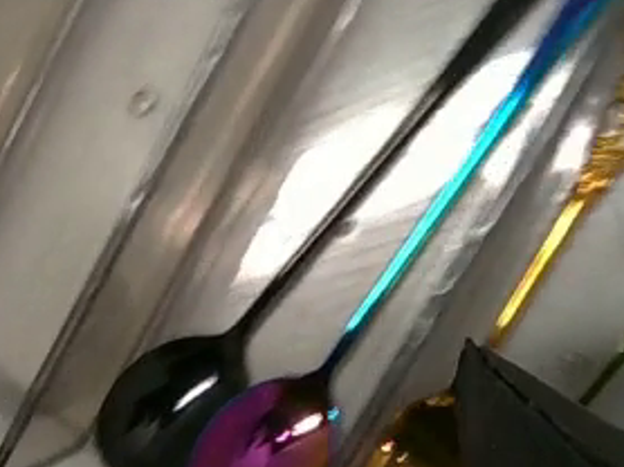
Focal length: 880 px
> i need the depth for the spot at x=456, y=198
264 millimeters
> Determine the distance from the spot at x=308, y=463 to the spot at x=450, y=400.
46 millimeters
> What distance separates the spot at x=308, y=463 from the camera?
256 millimeters
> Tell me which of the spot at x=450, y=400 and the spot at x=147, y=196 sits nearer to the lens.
the spot at x=147, y=196
